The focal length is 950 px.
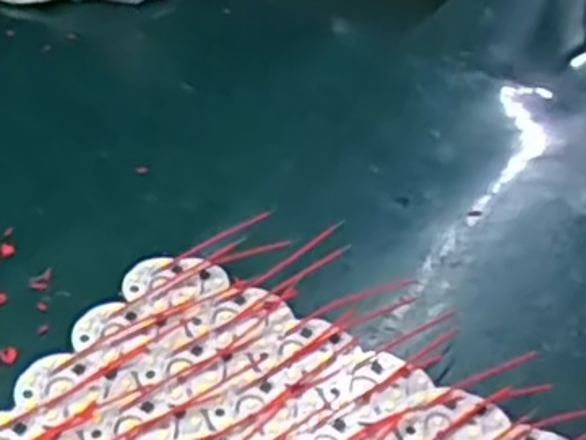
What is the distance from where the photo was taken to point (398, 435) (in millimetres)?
346

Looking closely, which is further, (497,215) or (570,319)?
(497,215)

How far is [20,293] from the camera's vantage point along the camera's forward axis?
1.315 ft

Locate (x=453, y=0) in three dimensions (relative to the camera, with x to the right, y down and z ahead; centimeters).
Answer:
(10.8, -14.8, 62.5)

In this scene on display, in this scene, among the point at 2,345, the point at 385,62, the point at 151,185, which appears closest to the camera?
the point at 2,345

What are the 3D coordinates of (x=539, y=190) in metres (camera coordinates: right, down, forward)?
(0.124, -0.015, 0.475)

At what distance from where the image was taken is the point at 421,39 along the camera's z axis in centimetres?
57.6

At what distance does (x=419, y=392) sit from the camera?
36.2cm

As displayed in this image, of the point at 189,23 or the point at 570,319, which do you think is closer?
the point at 570,319

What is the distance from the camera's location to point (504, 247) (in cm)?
44.6

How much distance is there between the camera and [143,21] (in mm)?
568

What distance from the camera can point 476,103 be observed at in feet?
1.745

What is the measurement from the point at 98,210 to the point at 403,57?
215 millimetres

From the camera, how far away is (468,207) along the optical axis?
46.5 cm

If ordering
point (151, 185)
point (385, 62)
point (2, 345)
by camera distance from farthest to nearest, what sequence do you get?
point (385, 62), point (151, 185), point (2, 345)

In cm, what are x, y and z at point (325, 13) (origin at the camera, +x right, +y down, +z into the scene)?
(2.1, -13.1, 59.1)

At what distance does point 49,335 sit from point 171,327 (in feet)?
0.168

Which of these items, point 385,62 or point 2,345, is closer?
point 2,345

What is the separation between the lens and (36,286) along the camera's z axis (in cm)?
40.5

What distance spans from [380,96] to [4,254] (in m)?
0.227

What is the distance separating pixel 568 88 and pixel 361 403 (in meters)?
0.290

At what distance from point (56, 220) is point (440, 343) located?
0.180 meters
